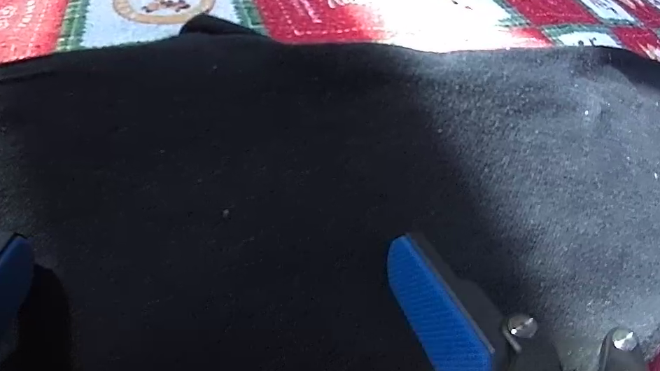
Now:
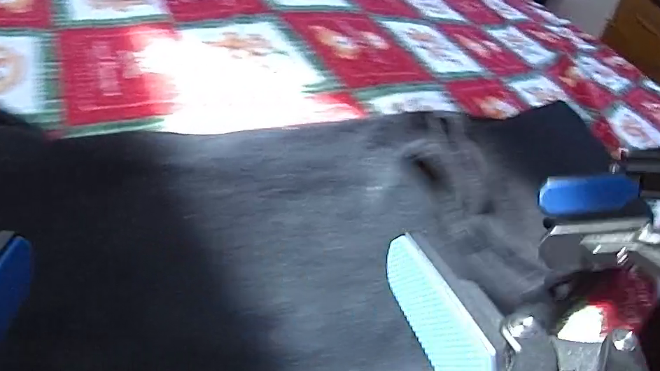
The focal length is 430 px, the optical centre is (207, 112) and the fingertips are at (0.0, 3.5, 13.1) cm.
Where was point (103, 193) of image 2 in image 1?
[344, 104]
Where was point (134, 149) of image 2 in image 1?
[374, 58]
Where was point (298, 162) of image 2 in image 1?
[520, 83]
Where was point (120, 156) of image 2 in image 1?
[360, 65]
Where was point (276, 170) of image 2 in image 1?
[504, 88]
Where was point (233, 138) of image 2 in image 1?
[460, 56]
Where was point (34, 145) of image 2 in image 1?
[266, 50]
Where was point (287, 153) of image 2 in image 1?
[509, 73]
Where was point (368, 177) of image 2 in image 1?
[578, 103]
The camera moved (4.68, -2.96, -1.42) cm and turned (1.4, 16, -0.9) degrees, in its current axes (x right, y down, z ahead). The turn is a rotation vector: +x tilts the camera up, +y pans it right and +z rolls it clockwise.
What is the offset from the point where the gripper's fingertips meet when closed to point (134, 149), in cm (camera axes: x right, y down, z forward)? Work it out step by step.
Same point in image 1: (374, 58)
Lens distortion: too large to triangulate
Depth ≈ 17.2 cm
Right of the camera = (x - centre x) * depth / focal length = (134 - 207) * 17.2 / 430 = -2.9 cm
Down from the camera = (y - centre y) * depth / focal length = (149 - 112) * 17.2 / 430 = 1.5 cm
Offset = (right, down, depth) - fingertips = (-2.9, 1.5, 17.2) - (0.0, 3.5, 13.1) = (-2.9, -2.0, 4.1) cm
Between the fingers? no
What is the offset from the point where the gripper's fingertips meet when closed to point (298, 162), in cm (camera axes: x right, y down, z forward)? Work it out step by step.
Same point in image 1: (520, 83)
Lens distortion: too large to triangulate
Depth ≈ 19.3 cm
Right of the camera = (x - centre x) * depth / focal length = (298 - 207) * 19.3 / 430 = 4.1 cm
Down from the camera = (y - centre y) * depth / focal length = (162 - 112) * 19.3 / 430 = 2.2 cm
Offset = (right, down, depth) - fingertips = (4.1, 2.2, 19.3) - (0.0, 3.5, 13.1) = (4.1, -1.3, 6.2) cm
Between the fingers? no
